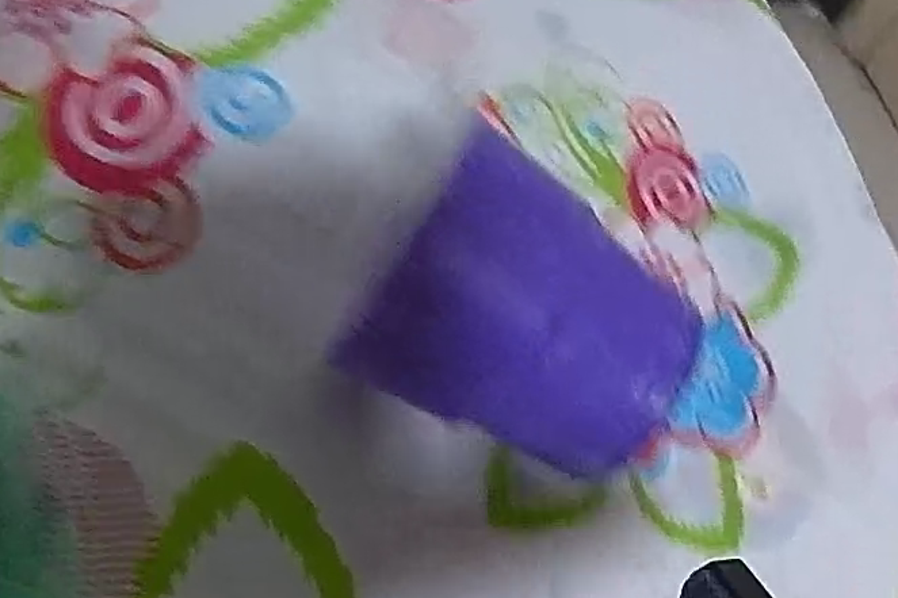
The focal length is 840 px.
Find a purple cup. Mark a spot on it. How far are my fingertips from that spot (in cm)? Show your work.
Where the fingertips would meet: pixel (337, 557), depth ≈ 12.9 cm
Purple cup: pixel (512, 315), depth ≈ 16.2 cm
Ahead = object depth - fingertip depth = 16.2 - 12.9 = 3.3 cm
Right of the fingertips ≈ 3.5 cm
Down from the fingertips ≈ -3.9 cm
Straight-line distance = √(ahead² + right² + down²) = √(3.3² + 3.5² + (-3.9)²) = 6.2 cm
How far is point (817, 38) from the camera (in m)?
1.175
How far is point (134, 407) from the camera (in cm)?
21.3
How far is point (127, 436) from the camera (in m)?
0.211
